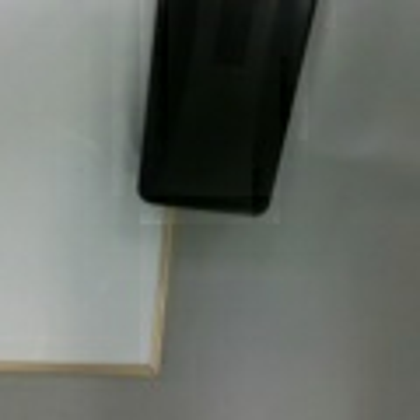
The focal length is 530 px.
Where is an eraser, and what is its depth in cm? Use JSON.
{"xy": [222, 106], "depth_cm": 17.7}
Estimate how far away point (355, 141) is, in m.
0.235
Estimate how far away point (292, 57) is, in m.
0.173
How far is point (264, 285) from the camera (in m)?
0.258
